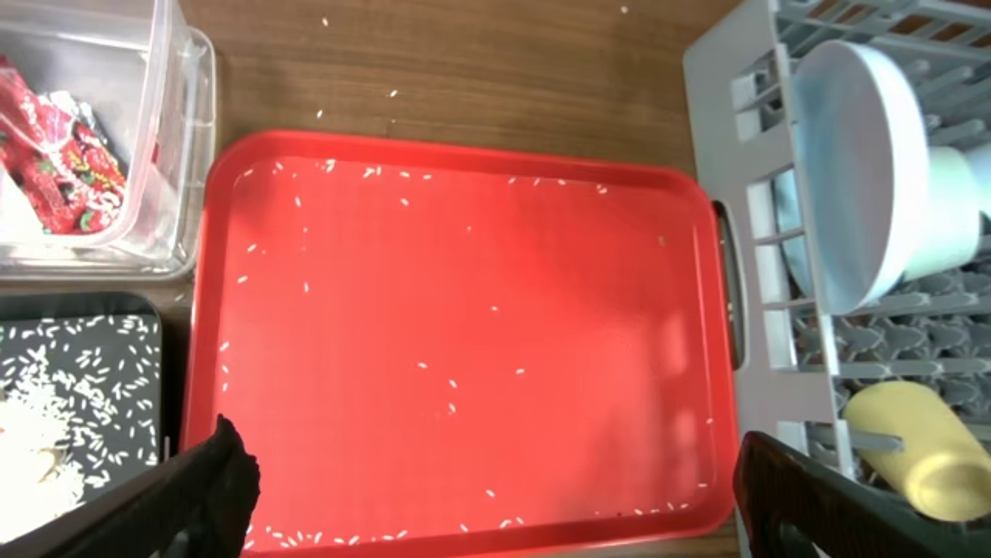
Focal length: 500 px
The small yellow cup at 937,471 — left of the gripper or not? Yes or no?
No.
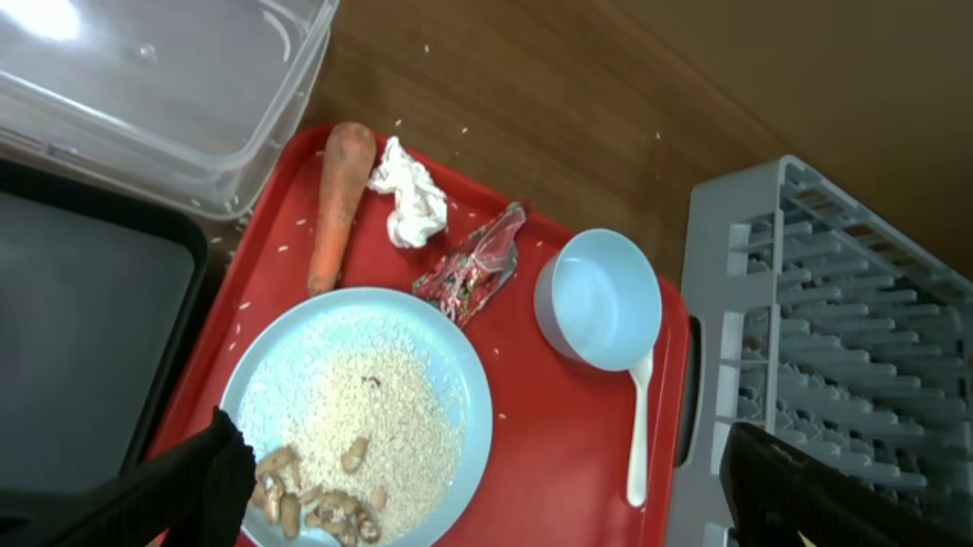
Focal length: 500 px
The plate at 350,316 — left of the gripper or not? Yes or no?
Yes.
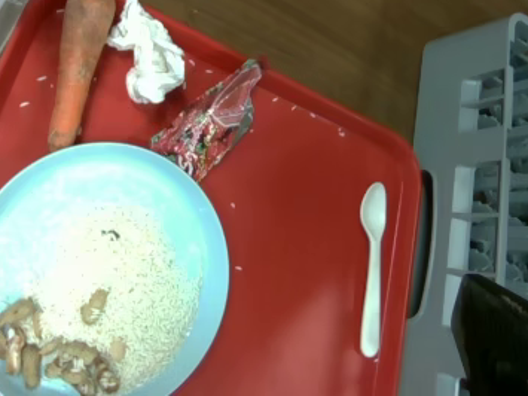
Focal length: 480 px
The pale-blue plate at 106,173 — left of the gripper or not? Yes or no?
Yes.
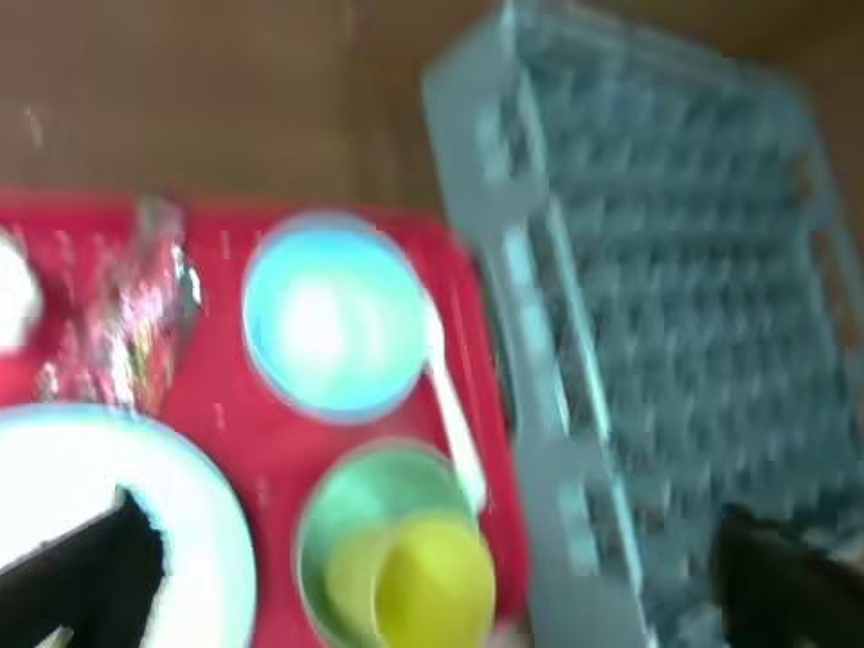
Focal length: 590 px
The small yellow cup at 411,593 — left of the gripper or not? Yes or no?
Yes.
